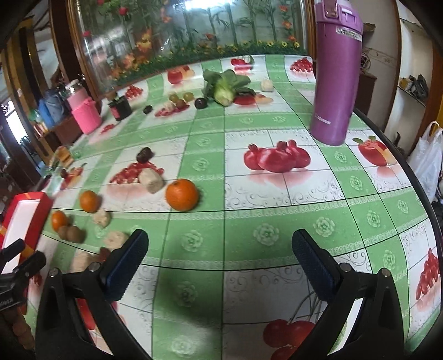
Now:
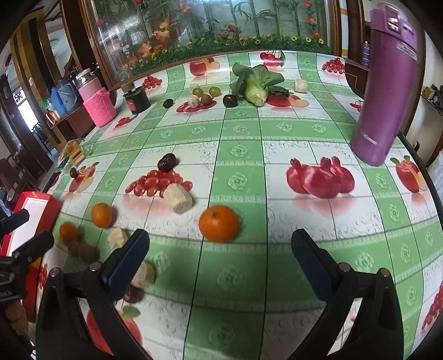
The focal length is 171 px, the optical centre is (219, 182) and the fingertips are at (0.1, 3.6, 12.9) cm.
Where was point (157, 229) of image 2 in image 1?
[134, 208]
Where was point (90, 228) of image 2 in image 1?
[79, 215]
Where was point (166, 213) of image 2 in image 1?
[141, 194]
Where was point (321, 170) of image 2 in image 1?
[277, 151]
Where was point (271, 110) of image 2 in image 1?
[236, 108]
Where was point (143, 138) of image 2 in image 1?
[125, 139]
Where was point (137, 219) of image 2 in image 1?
[118, 202]
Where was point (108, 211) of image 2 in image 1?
[94, 198]
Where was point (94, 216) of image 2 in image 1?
[82, 202]
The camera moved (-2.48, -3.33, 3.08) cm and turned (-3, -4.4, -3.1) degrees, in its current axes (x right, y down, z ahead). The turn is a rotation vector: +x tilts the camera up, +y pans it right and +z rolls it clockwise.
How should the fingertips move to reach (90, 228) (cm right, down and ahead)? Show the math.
In image 1: (79, 215)
Lens distortion: too large to triangulate
Estimated depth ≈ 17.6 cm
Right of the camera ≈ -17.4 cm
Down from the camera ≈ 6.2 cm
From the fingertips = (right, down, depth) − fingertips = (-17.4, 6.2, 17.6) − (0.1, 3.6, 12.9) = (-17.5, 2.6, 4.7) cm
Would closing now pinch that exact spot? no
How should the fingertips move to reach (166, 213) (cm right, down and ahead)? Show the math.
In image 1: (141, 194)
Lens distortion: small
Without the rotation = (141, 194) rotated by (3, 4.4, 3.1) degrees = (156, 181)
Shift in y = 181 − 213 = -32 px
Pixels from centre = 181 − 182 = -1 px
Depth = (focal length × move down − pixels from centre × move ahead) / shift = (171 × (-3.33) − (-1) × 3.08) / (-32) = (-569.43 − (-3.08)) / (-32) = -566.35 / (-32) = 17.7 cm
Right of the camera ≈ -5.8 cm
Down from the camera ≈ 3.4 cm
From the fingertips = (right, down, depth) − fingertips = (-5.8, 3.4, 17.7) − (0.1, 3.6, 12.9) = (-5.9, -0.2, 4.8) cm
Would closing now pinch that exact spot? no
